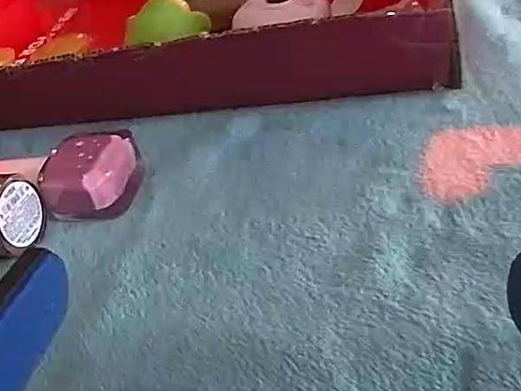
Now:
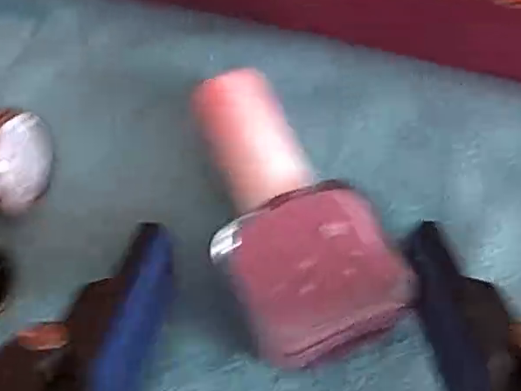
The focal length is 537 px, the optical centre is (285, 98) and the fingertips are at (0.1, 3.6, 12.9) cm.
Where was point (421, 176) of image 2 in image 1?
[265, 155]
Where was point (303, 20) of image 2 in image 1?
[174, 101]
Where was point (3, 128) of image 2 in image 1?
[4, 184]
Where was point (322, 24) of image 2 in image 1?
[187, 101]
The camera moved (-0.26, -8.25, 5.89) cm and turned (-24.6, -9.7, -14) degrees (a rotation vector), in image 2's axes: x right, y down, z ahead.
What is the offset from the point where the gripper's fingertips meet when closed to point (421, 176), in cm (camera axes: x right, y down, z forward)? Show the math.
In image 1: (265, 155)
Lens distortion: small
With the camera's turn undone = (265, 155) rotated by (24.6, 9.7, 14) degrees = (374, -76)
Parallax in y = -76 - 176 = -252 px
Pixels from centre = -76 - 98 = -174 px
Depth = (focal length × move down - pixels from centre × move ahead) / parallax = (537 × (-8.25) - (-174) × 5.89) / (-252) = (-4430.25 - (-1024.86)) / (-252) = -3405.39 / (-252) = 13.5 cm
Right of the camera = (x - centre x) × depth / focal length = (421 - 285) × 13.5 / 537 = 3.4 cm
Down from the camera = (y - centre y) × depth / focal length = (176 - 98) × 13.5 / 537 = 2.0 cm
From the fingertips = (right, down, depth) - fingertips = (3.4, 2.0, 13.5) - (0.1, 3.6, 12.9) = (3.3, -1.6, 0.6) cm
Is that point where the fingertips would close? maybe
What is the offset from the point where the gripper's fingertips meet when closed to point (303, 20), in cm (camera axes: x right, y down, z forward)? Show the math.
In image 1: (174, 101)
Lens distortion: small
With the camera's turn undone = (174, 101) rotated by (24.6, 9.7, 14) degrees = (293, -159)
Parallax in y = -159 - 20 = -179 px
Pixels from centre = -159 - 98 = -257 px
Depth = (focal length × move down - pixels from centre × move ahead) / parallax = (537 × (-8.25) - (-257) × 5.89) / (-179) = (-4430.25 - (-1513.73)) / (-179) = -2916.52 / (-179) = 16.3 cm
Right of the camera = (x - centre x) × depth / focal length = (303 - 285) × 16.3 / 537 = 0.5 cm
Down from the camera = (y - centre y) × depth / focal length = (20 - 98) × 16.3 / 537 = -2.4 cm
From the fingertips = (right, down, depth) - fingertips = (0.5, -2.4, 16.3) - (0.1, 3.6, 12.9) = (0.4, -6.0, 3.4) cm
Is that point where the fingertips would close? no
